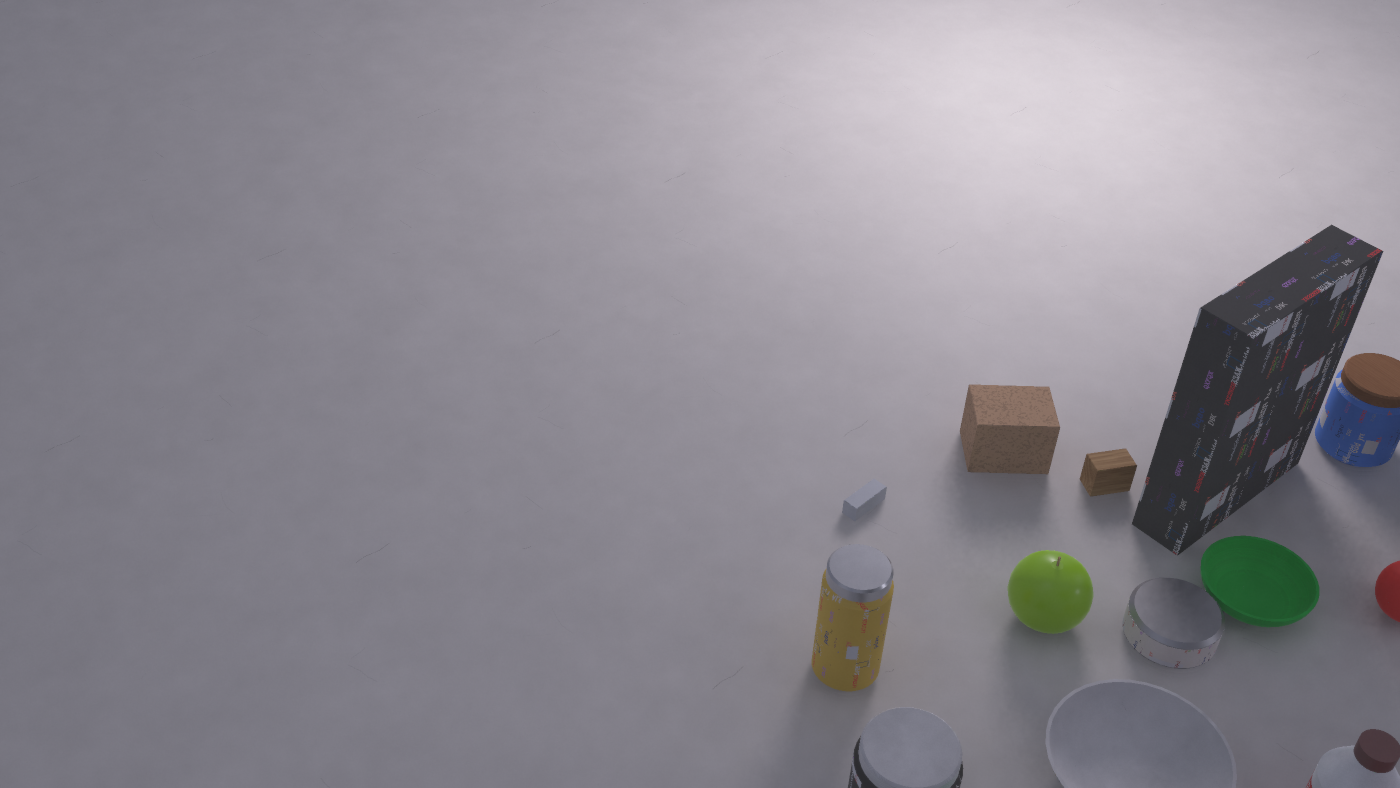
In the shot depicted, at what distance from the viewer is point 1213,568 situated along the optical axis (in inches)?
56.71

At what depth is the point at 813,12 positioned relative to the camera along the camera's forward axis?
2306mm

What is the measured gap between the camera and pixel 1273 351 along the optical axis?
1.34 meters

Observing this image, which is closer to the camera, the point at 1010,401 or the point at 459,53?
the point at 1010,401

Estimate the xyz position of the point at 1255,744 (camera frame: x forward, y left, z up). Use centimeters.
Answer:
(130.3, -47.5, -29.9)

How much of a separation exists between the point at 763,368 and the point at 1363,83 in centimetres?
112.0

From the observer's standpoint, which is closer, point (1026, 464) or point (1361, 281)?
point (1361, 281)

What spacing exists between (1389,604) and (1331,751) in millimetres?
280

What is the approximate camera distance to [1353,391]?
5.018 ft

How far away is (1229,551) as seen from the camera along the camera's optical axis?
1.45m

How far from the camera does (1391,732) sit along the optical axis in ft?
4.32

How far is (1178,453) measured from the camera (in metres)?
1.41

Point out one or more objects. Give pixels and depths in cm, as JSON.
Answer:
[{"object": "bowl", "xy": [1259, 581], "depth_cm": 144.2}, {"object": "block", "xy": [1108, 472], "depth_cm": 150.8}]

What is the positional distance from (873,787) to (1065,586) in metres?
0.31

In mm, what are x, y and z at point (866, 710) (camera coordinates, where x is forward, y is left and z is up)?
(1315, -144, -273)

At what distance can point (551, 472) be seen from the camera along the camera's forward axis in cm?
152.5

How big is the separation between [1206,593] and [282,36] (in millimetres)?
1499

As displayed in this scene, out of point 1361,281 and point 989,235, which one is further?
point 989,235
